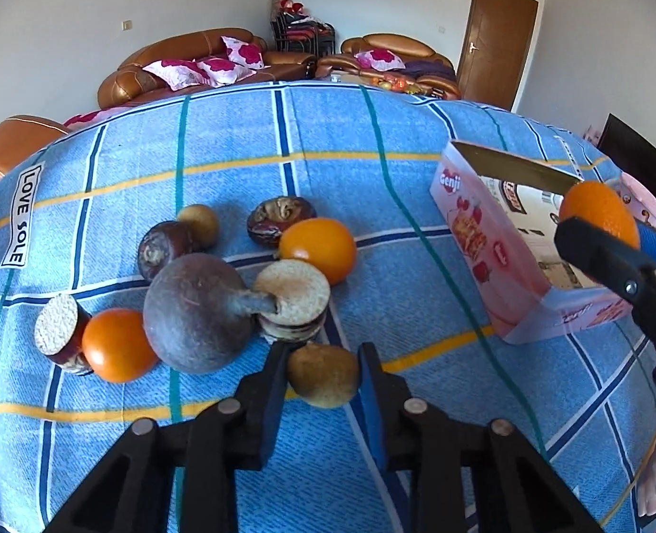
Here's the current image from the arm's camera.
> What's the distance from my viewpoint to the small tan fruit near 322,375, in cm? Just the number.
10.0
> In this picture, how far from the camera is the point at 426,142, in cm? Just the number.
23.4
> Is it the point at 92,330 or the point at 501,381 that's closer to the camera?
point at 92,330
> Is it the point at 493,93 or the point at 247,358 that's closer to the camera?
point at 247,358
